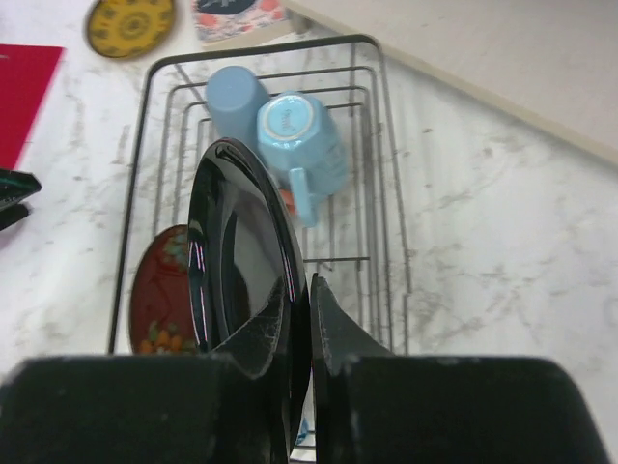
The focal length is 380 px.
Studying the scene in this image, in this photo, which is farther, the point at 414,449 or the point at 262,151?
the point at 262,151

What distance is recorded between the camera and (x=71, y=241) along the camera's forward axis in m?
0.494

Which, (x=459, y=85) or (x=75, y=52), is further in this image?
(x=75, y=52)

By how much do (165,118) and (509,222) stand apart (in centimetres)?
46.0

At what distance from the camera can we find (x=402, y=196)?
0.439 metres

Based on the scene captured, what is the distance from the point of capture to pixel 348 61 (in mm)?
504

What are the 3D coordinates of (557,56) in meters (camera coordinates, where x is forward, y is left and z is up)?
(0.387, -0.260, 0.183)

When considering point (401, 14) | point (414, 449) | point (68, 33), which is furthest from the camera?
point (68, 33)

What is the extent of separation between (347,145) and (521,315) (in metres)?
0.271

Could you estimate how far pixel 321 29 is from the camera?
523mm

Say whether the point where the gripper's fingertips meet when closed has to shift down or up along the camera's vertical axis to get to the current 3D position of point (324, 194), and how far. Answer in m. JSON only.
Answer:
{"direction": "up", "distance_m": 0.060}

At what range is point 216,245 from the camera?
22.1 cm

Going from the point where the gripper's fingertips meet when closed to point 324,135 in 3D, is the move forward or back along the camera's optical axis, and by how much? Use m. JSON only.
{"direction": "forward", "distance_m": 0.184}

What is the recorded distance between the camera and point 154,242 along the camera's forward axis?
0.323 meters

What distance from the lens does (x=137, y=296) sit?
306mm

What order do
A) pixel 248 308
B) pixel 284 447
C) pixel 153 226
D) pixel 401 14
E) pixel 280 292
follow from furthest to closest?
pixel 153 226 > pixel 401 14 > pixel 248 308 > pixel 280 292 > pixel 284 447

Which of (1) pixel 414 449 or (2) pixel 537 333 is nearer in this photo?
(1) pixel 414 449

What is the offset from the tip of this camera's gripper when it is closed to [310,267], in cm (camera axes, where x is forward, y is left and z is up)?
(28.4, -0.6, -1.9)

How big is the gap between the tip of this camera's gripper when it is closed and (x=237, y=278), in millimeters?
75

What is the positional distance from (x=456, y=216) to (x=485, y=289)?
0.280ft

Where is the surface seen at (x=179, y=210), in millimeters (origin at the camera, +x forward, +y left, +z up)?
(481, 164, 29)

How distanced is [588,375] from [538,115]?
10.15 inches

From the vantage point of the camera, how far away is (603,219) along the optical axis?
0.397 m

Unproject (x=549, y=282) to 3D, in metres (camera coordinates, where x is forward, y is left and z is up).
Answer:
(0.388, -0.252, -0.052)

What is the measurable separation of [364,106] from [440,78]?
9.9cm

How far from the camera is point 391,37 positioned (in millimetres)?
427

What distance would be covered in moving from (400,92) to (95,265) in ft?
1.466
